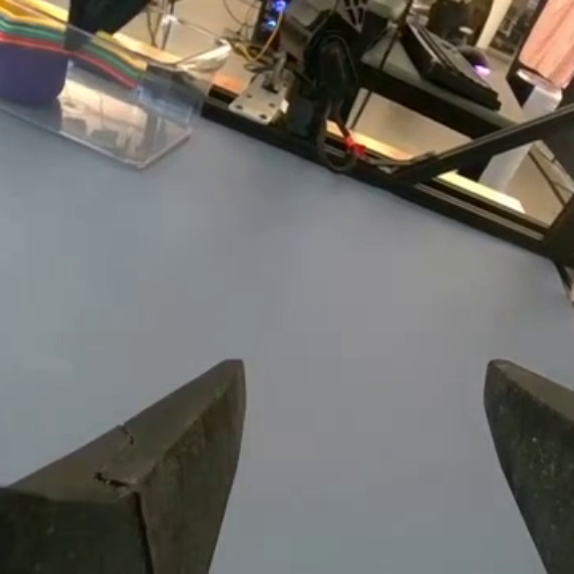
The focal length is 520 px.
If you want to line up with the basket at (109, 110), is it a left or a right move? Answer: left
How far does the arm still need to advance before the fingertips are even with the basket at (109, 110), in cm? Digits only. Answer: 39.2
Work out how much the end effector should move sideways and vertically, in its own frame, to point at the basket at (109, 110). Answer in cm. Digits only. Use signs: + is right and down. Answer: (-20.1, -5.1)
